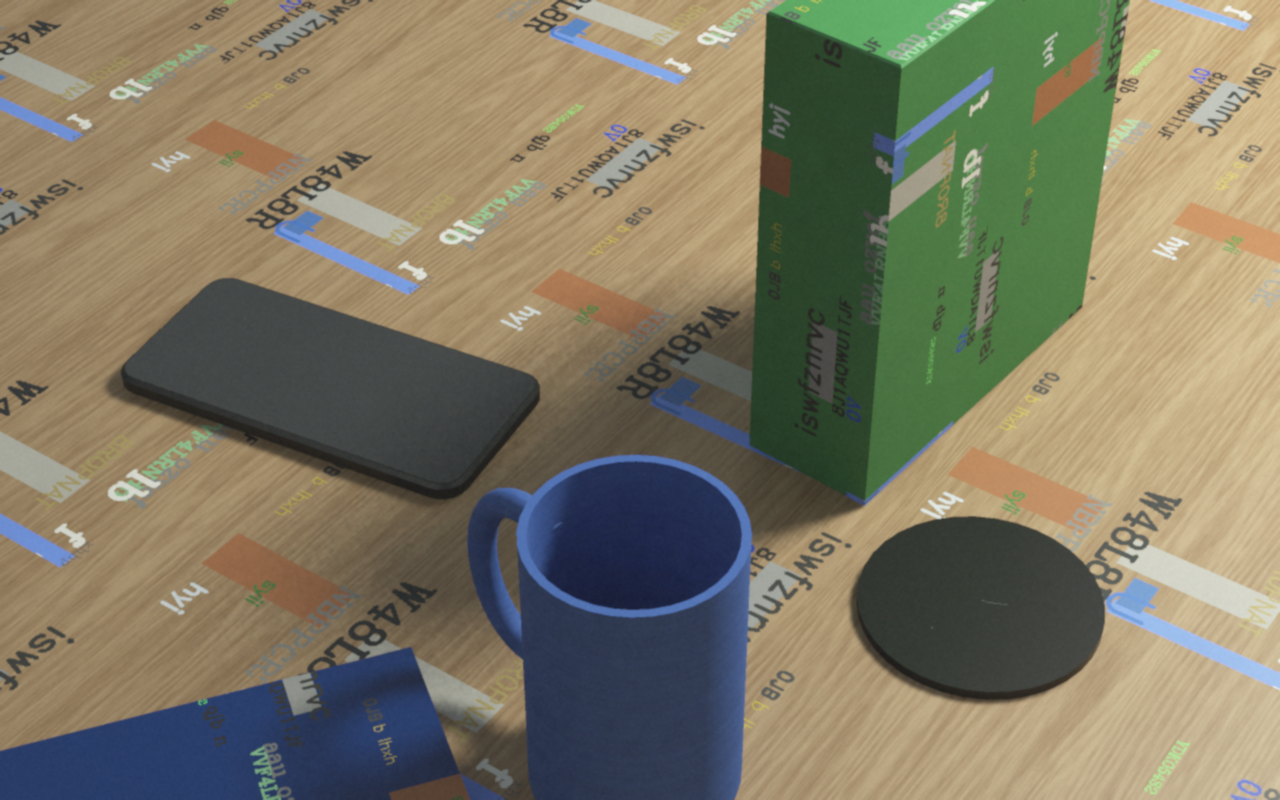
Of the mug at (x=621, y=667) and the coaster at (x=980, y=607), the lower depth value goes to the mug.
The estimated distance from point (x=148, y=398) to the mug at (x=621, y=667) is 12in.
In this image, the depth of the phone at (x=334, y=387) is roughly 36in.
